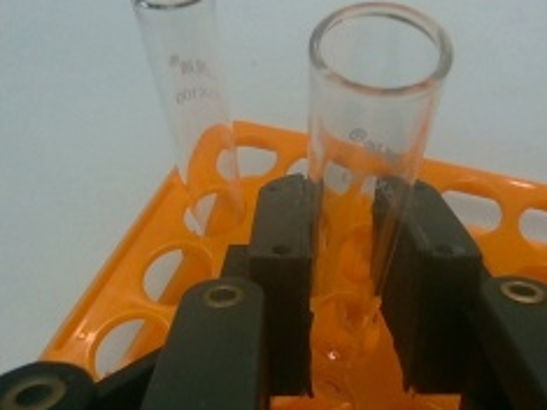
Of the surface at [352, 278] and the surface at [112, 203], which lies nearer to the camera? The surface at [352, 278].
In this image, which is closer: the surface at [217, 96] or the surface at [266, 38]? The surface at [217, 96] is nearer.
what depth is the surface at [457, 40] at
Give it in cm. Somewhere near 27.0 centimetres.
